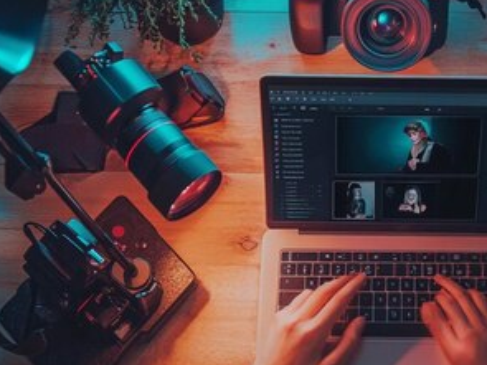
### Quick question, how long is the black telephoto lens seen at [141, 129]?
In real life, the black telephoto lens seen at [141, 129] is about 0.21 m long.

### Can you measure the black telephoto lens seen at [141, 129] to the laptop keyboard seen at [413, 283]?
From the black telephoto lens seen at [141, 129] to the laptop keyboard seen at [413, 283] it is 0.33 m.

